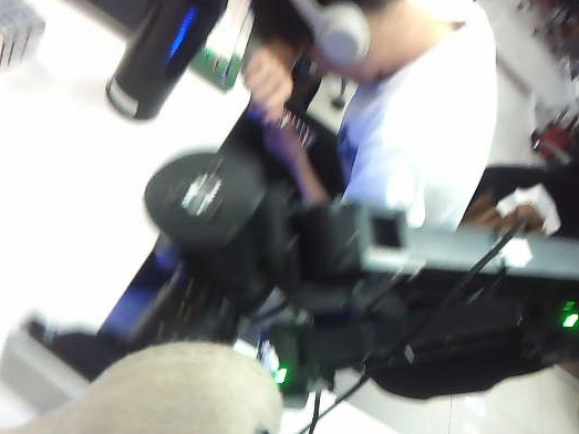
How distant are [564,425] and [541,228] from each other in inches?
70.60

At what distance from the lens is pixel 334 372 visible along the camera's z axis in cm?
49.4

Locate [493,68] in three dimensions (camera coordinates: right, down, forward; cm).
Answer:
(37.8, -27.6, 94.3)

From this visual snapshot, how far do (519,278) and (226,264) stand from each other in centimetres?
21.4

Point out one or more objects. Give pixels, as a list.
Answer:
- strap (145, 412)

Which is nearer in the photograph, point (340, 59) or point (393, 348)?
point (393, 348)

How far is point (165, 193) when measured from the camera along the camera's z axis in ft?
0.867

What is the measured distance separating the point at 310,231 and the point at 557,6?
19.469 feet

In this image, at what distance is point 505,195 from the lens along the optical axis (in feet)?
4.159

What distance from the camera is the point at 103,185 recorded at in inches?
24.21

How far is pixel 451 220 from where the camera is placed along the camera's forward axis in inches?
39.92

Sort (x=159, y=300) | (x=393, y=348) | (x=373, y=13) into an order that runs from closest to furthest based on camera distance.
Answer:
(x=159, y=300) < (x=393, y=348) < (x=373, y=13)

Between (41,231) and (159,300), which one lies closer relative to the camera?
(159,300)

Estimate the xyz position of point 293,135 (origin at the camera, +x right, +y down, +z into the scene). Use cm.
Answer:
(1.0, -17.6, 109.3)

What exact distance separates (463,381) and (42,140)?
964 millimetres

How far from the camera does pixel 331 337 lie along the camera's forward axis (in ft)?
1.646

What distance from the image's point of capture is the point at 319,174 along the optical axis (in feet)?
3.628

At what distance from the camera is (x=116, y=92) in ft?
2.179
